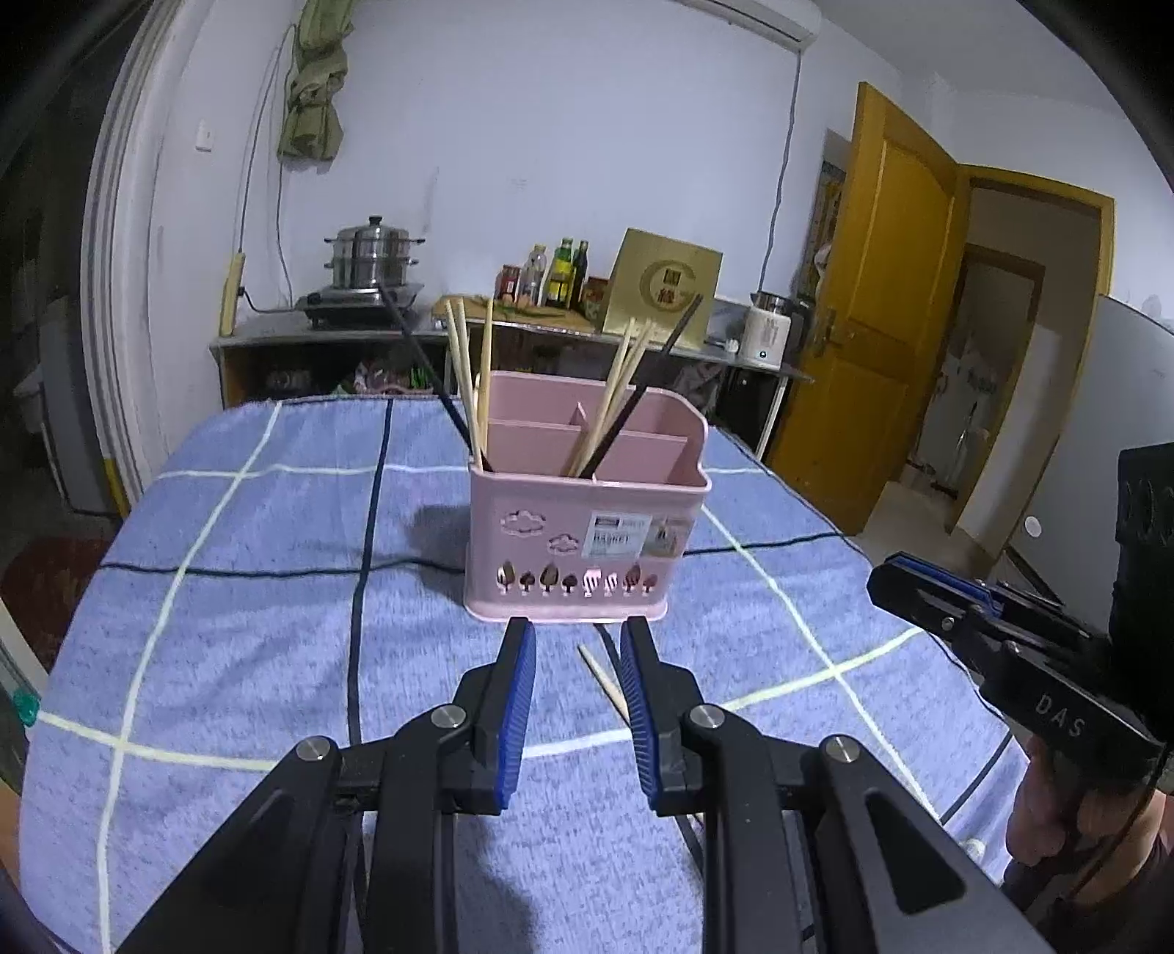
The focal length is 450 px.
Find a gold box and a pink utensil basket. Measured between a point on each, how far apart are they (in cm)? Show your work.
Gold box: at (658, 273), depth ≈ 108.4 cm
Pink utensil basket: at (556, 548), depth ≈ 27.3 cm
Difference in the image plane ≈ 70.6 cm
Depth difference = 108.4 - 27.3 = 81.1 cm
Straight-line distance = sqrt(difference in the image plane^2 + depth difference^2) = sqrt(70.6^2 + 81.1^2) = 107.5 cm
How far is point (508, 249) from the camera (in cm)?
135.9
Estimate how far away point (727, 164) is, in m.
1.264
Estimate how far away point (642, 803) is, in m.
0.199
